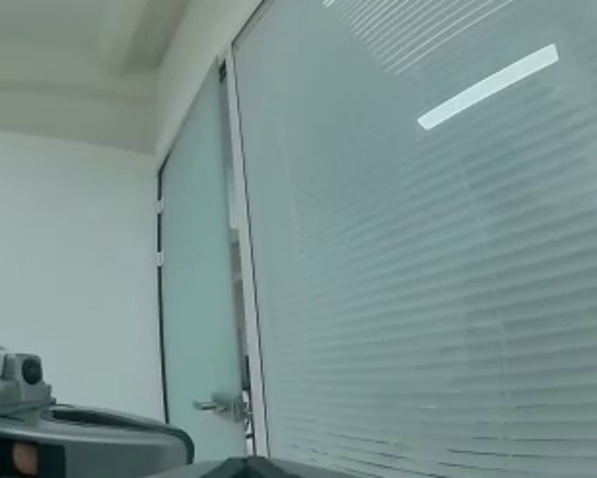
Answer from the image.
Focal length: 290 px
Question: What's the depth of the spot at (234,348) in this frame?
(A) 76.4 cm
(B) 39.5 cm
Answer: A

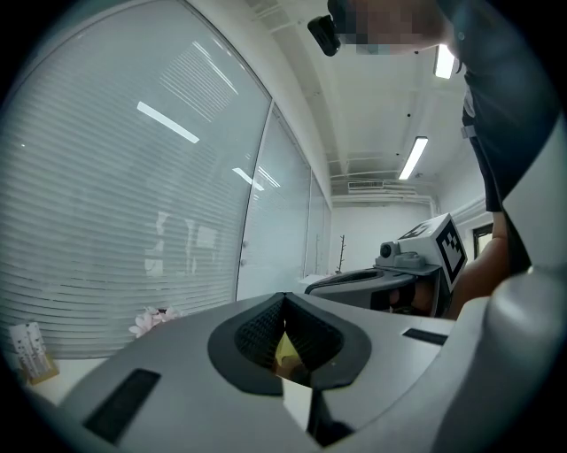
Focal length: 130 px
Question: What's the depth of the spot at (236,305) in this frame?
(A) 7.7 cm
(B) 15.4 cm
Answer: A

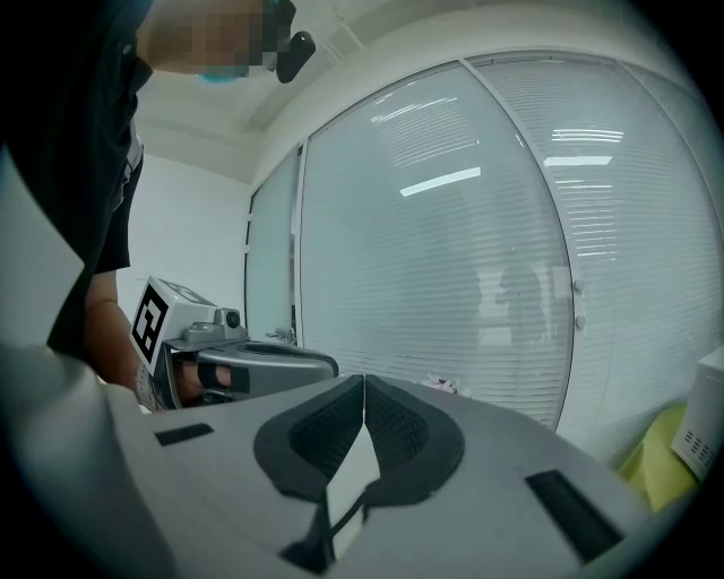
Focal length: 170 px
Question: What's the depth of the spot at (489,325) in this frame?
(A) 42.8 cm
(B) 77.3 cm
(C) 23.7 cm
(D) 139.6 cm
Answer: A

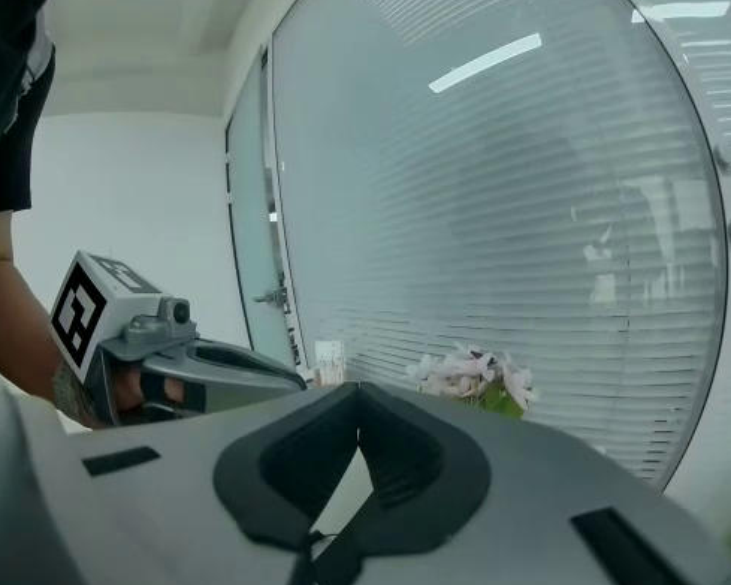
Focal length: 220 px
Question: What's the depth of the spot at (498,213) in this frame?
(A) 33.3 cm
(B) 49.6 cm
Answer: A

